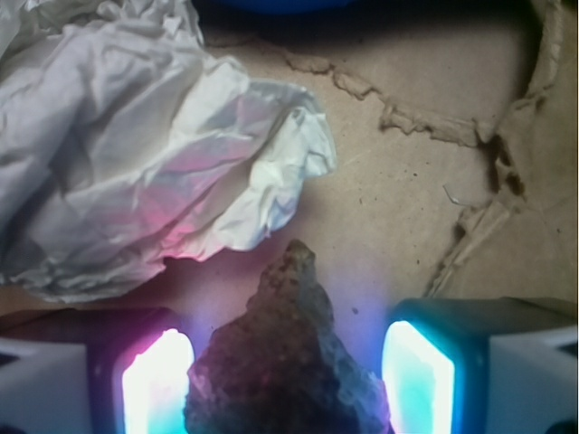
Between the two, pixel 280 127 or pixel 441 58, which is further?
pixel 441 58

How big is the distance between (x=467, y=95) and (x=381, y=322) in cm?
5.8

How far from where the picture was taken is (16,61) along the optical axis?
0.034 metres

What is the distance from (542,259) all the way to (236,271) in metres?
0.070

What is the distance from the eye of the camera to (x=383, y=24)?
7.1cm

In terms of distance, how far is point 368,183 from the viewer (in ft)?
0.226

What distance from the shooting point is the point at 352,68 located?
71mm

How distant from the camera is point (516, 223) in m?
0.064

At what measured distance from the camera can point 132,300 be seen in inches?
2.67

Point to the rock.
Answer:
(289, 353)

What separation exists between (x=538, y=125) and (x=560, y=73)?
1.5 cm

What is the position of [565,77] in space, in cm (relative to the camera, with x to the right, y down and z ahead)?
(6.8, -3.4, 6.1)

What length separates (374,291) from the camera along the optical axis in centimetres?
6.7

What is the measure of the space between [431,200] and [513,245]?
21 millimetres

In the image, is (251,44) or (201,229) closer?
(201,229)

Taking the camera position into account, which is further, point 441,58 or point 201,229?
point 441,58

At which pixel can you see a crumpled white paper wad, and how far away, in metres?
[136,154], 0.038 metres

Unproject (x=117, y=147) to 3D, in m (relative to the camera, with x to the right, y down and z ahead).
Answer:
(-0.020, -0.009, 0.036)

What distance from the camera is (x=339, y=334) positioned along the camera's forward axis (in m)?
0.066
